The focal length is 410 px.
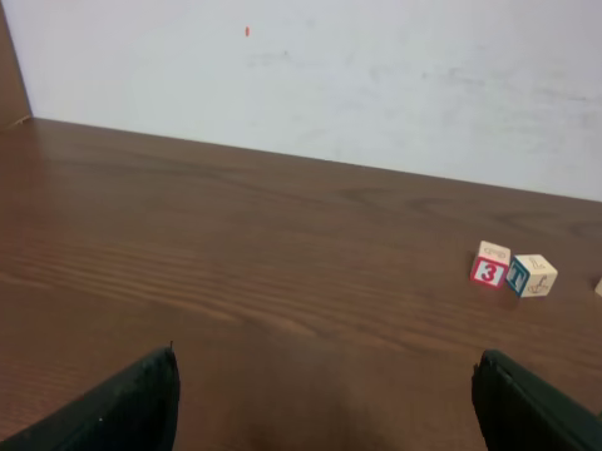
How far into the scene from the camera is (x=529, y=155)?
0.548m

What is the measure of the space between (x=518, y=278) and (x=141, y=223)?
1.253ft

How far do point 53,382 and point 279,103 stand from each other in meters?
0.434

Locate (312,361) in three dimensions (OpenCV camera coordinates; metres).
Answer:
(0.009, 0.099, 0.297)

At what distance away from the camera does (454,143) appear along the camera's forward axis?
1.837 ft

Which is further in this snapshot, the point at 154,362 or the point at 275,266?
the point at 275,266

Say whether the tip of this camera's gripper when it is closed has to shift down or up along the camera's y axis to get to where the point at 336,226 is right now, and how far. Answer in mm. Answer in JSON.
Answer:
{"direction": "up", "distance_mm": 33}

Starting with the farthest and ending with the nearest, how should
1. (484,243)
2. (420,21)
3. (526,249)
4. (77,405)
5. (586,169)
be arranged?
(586,169) → (420,21) → (526,249) → (484,243) → (77,405)

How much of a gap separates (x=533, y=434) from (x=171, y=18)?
0.613 metres

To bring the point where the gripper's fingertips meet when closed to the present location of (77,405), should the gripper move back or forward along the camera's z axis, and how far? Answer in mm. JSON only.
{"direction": "back", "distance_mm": 27}

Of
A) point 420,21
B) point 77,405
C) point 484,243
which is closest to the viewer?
point 77,405

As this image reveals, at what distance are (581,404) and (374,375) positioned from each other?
150mm

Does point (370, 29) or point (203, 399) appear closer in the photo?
point (203, 399)

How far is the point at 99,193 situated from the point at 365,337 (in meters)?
0.351

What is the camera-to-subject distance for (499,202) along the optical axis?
21.14 inches

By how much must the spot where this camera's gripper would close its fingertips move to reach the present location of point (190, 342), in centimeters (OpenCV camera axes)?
(-8.7, 5.3, 21.2)

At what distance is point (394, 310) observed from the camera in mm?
349

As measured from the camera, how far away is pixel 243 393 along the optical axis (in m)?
0.273

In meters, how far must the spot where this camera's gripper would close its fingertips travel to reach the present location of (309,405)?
0.192

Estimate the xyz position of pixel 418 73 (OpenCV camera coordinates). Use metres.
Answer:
(0.154, -0.199, 0.523)

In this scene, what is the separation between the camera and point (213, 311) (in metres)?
0.336

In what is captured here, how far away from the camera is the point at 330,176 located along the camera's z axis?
1.866 ft

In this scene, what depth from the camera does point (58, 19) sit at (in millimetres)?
583

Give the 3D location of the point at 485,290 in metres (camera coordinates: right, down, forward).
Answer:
(0.177, 0.062, 0.378)

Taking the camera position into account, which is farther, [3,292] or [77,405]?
[3,292]

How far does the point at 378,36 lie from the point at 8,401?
0.511 meters

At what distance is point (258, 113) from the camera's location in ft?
1.955
